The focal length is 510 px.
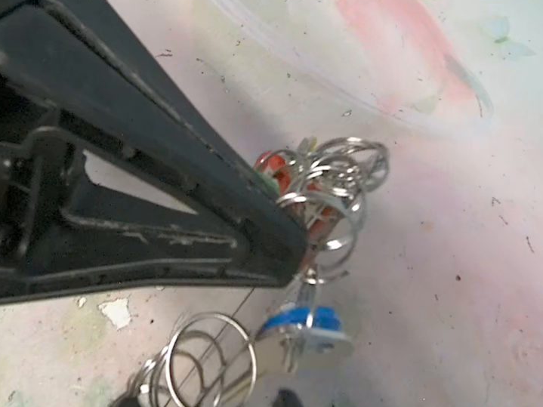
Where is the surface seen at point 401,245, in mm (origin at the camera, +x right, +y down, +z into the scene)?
(75, 21, 329)

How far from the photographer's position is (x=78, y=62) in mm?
93

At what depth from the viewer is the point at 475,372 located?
0.31 meters

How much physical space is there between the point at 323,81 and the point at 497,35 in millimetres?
167

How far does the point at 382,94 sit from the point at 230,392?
223 mm

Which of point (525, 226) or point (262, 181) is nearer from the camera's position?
point (262, 181)

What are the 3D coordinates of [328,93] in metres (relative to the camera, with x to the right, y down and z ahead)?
(0.039, -0.074, 0.361)

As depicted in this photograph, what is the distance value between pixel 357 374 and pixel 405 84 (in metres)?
0.20

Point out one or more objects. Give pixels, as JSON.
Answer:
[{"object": "blue-tagged key", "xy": [307, 324]}]

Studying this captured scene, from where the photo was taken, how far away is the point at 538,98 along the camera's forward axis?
0.41 m

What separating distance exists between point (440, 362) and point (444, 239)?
69 mm

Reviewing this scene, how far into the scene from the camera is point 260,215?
0.11m

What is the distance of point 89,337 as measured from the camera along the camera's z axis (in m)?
0.26

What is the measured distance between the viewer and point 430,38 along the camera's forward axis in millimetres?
409

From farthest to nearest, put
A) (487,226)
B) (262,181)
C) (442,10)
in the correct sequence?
(442,10), (487,226), (262,181)

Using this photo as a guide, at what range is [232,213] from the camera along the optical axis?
4.29 inches

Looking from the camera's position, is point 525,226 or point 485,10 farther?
point 485,10

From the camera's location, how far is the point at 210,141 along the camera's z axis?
0.10 metres
